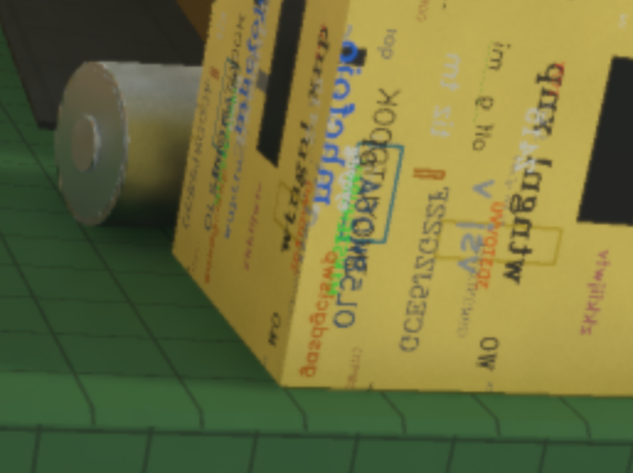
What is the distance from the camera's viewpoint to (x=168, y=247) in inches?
15.22

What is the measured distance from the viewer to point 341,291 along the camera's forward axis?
0.319m

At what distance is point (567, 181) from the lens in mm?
327

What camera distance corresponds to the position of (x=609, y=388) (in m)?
0.344

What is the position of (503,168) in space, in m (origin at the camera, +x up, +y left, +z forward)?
(0.011, -0.031, 0.322)

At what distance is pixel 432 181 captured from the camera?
31.8cm

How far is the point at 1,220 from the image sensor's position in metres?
0.385

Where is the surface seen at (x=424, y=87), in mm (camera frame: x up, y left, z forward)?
(24, -18, 312)

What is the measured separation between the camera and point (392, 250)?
12.59 inches

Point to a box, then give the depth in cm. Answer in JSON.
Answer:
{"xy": [562, 156], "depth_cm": 32.5}

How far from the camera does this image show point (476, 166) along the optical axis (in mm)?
320
